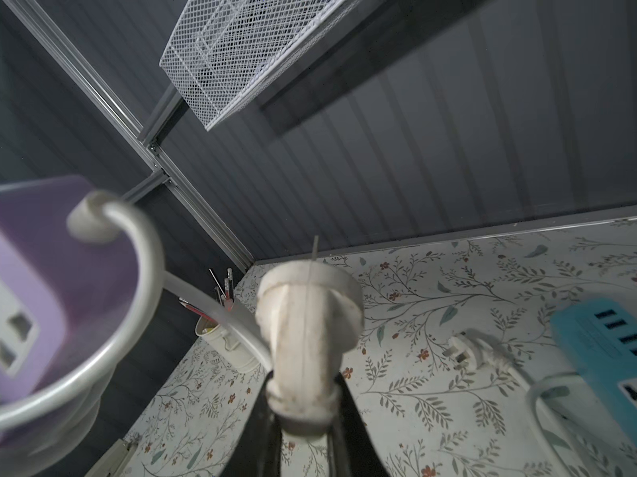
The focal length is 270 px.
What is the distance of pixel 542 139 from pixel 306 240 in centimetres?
50.4

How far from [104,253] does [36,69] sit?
2.852 ft

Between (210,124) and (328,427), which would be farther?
(210,124)

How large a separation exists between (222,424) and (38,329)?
1.515ft

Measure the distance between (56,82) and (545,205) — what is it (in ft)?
3.38

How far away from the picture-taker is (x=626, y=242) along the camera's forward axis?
304 mm

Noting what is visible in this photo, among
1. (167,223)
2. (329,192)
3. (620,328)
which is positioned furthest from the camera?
(167,223)

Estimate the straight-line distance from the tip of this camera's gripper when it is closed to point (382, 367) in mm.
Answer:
296

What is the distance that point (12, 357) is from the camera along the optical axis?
0.08m

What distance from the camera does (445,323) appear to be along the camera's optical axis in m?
0.35

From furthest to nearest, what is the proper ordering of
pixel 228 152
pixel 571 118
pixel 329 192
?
pixel 228 152, pixel 329 192, pixel 571 118

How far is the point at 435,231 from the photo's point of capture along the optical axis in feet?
1.67

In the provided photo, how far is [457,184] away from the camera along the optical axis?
1.415 ft

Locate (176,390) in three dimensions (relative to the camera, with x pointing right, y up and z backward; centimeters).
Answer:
(-31.8, -31.6, -59.0)

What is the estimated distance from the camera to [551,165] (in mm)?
358

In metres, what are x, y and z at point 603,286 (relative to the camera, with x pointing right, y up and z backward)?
(0.292, -0.045, -0.288)

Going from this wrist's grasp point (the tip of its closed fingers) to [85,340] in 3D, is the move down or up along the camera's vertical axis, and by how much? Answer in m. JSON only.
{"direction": "up", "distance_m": 0.021}

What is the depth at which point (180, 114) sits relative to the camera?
0.62m

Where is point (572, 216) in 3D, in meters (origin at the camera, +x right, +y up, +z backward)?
(0.330, 0.027, -0.362)

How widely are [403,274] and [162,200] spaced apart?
0.70 m

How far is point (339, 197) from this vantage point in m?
0.56

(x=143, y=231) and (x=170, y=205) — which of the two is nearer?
(x=143, y=231)

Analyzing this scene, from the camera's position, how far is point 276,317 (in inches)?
2.96

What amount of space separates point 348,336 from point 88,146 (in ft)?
2.81

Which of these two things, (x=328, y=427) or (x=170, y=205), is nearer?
(x=328, y=427)

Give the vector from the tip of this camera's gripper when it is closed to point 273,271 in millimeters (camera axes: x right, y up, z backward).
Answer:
(-11, 39, 12)

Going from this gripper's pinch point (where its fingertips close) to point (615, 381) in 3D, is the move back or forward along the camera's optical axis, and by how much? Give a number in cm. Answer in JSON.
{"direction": "forward", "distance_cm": 11.0}
